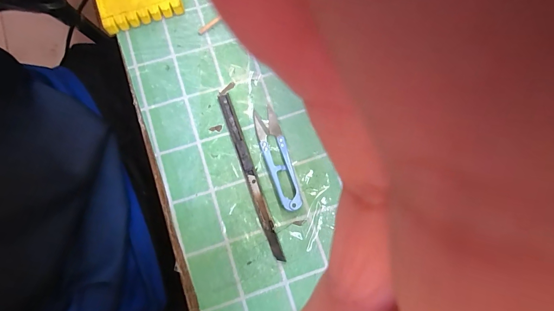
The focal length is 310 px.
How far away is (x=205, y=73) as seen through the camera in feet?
1.028

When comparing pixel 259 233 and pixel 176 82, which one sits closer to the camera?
pixel 259 233

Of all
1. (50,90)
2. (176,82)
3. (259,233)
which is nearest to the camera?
(259,233)

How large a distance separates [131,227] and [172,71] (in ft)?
0.615

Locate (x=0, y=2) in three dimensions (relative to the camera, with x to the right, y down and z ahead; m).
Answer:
(-0.332, -0.184, 0.375)

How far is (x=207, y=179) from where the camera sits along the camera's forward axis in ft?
0.948

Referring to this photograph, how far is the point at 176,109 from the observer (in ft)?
0.993

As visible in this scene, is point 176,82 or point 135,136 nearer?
point 176,82

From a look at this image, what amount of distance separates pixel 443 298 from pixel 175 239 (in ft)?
1.696

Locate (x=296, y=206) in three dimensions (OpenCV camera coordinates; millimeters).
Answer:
(17, 45, 276)

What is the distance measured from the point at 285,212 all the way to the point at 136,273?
0.202m

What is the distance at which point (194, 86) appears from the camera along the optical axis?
309 millimetres

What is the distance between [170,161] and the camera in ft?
0.957

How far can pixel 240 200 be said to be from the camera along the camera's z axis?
0.284 meters

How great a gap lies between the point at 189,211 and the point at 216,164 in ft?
0.157

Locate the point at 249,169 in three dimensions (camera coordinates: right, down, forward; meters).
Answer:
(-0.026, 0.013, 0.288)

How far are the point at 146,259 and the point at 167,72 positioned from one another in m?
0.216

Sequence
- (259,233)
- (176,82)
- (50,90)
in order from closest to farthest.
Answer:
(259,233), (176,82), (50,90)

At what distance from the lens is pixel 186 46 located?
31.9cm

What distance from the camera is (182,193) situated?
290mm

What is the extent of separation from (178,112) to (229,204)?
10.2 centimetres

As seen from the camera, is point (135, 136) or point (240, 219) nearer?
point (240, 219)

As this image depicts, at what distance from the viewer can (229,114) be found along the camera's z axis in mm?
302
